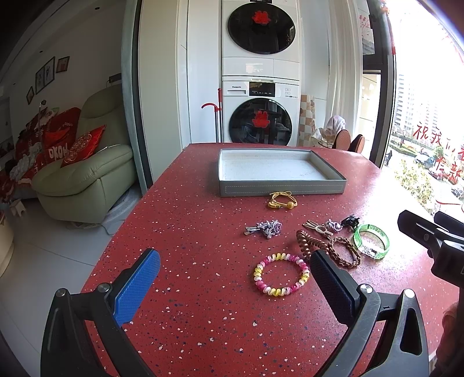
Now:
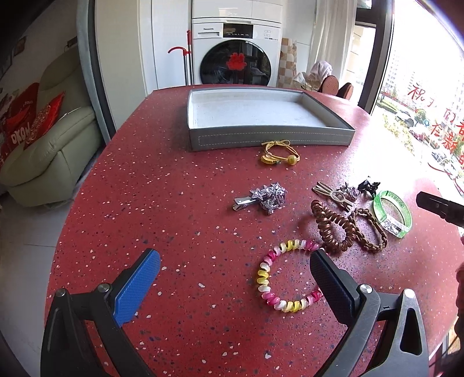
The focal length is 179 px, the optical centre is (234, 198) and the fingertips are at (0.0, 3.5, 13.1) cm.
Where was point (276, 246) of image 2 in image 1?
[269, 256]
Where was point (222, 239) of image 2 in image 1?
[235, 250]
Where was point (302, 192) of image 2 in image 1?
[295, 226]
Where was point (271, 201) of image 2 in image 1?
[269, 229]
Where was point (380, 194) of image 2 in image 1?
[360, 227]
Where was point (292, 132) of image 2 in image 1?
[294, 185]
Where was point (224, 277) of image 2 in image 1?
[233, 271]
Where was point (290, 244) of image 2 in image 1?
[278, 255]
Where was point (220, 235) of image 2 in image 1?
[234, 248]
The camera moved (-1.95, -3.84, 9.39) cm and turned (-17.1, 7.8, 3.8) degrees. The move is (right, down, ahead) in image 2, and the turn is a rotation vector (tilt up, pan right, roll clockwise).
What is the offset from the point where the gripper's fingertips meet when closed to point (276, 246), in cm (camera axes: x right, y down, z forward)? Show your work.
In image 1: (269, 256)
Lens distortion: small
With the camera's turn undone = (269, 256) rotated by (17.1, -7.8, -3.8) degrees = (245, 199)
Parallax in y = 199 - 246 = -47 px
Pixels from centre = 199 - 198 = 1 px
Depth = (focal length * move down - pixels from centre * move ahead) / parallax = (179 * (-3.84) - 1 * 9.39) / (-47) = (-687.36 - 9.39) / (-47) = -696.75 / (-47) = 14.8 cm
Right of the camera ~ 3.7 cm
Down from the camera ~ 4.2 cm
Offset = (right, down, depth) - fingertips = (3.7, 4.2, 14.8) - (0.0, 3.5, 13.1) = (3.7, 0.7, 1.7) cm
Is that point where the fingertips would close? maybe
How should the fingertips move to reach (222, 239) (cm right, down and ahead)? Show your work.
In image 1: (235, 250)
Lens distortion: small
With the camera's turn undone = (235, 250) rotated by (17.1, -7.8, -3.8) degrees = (212, 196)
Parallax in y = 196 - 239 = -43 px
Pixels from centre = 196 - 198 = -2 px
Depth = (focal length * move down - pixels from centre * move ahead) / parallax = (179 * (-3.84) - (-2) * 9.39) / (-43) = (-687.36 - (-18.78)) / (-43) = -668.58 / (-43) = 15.5 cm
Right of the camera ~ -1.0 cm
Down from the camera ~ 3.7 cm
Offset = (right, down, depth) - fingertips = (-1.0, 3.7, 15.5) - (0.0, 3.5, 13.1) = (-1.0, 0.2, 2.4) cm
Is that point where the fingertips would close? no
